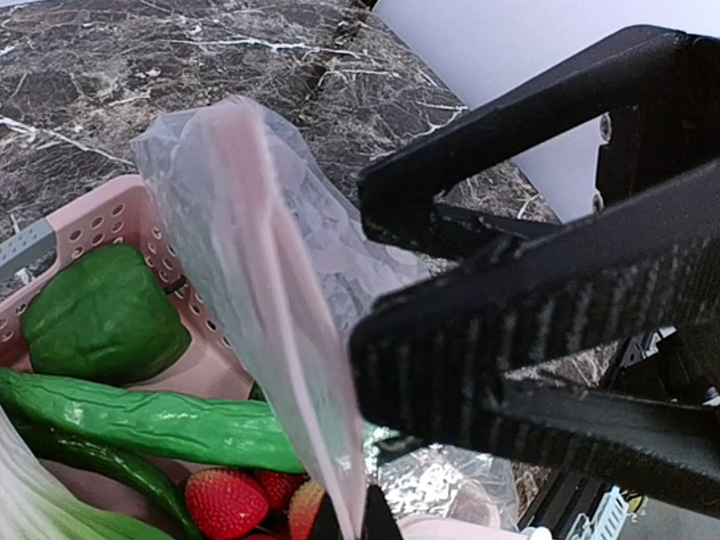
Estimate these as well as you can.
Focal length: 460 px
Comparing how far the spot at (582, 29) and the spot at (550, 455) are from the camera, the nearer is the spot at (550, 455).
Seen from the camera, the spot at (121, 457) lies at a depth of 0.193 metres.
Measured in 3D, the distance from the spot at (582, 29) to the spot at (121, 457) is 0.746 metres.
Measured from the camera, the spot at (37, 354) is 0.191 metres away.
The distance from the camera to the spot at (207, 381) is 0.273 metres.
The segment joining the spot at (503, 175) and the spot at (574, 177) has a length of 0.158 metres.
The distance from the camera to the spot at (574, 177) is 0.663 metres.
